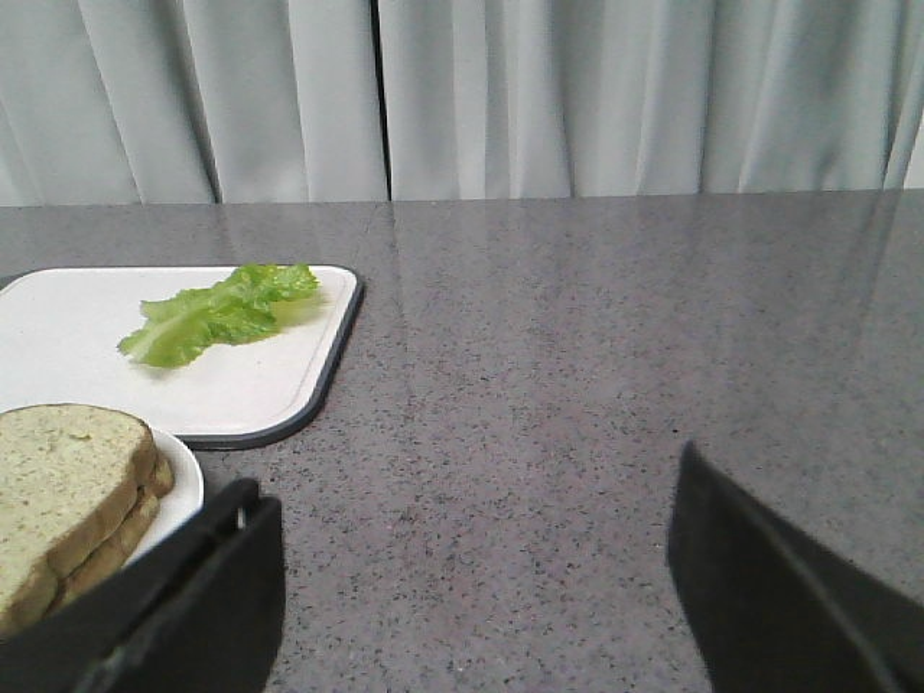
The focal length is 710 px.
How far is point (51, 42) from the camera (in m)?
0.721
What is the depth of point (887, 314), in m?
0.535
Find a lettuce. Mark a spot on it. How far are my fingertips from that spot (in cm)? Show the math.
Where the fingertips would meet: pixel (475, 524), depth ≈ 11.7 cm
Lettuce: pixel (228, 311), depth ≈ 53.1 cm
Forward = object depth - fingertip depth = 53.1 - 11.7 = 41.4 cm
Right of the fingertips ≈ -17.3 cm
Down from the fingertips ≈ -4.6 cm
Total distance = sqrt(forward^2 + right^2 + down^2) = sqrt(41.4^2 + (-17.3)^2 + (-4.6)^2) = 45.1 cm
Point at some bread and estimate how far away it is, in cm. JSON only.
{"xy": [78, 462], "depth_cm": 35.3}
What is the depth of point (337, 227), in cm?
73.2
